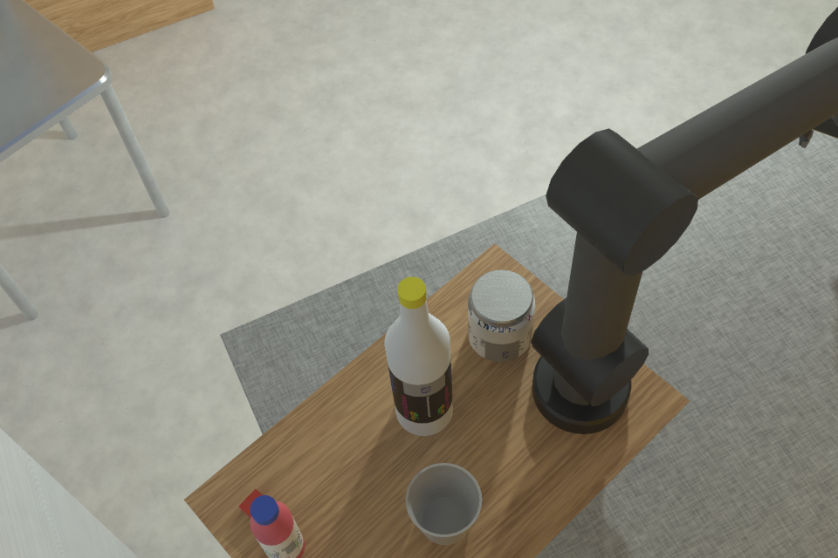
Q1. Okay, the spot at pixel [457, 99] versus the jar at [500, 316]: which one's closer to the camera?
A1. the jar at [500, 316]

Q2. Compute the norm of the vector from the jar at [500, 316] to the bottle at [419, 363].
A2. 174 mm

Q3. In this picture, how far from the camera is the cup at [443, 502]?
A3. 1145 mm

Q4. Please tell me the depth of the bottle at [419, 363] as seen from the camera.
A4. 1036 mm

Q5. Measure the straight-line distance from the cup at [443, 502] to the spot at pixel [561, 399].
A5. 199 mm

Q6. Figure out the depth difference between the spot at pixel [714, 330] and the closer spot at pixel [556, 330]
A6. 168 mm

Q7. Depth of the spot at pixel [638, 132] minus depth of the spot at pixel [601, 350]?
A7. 1228 mm

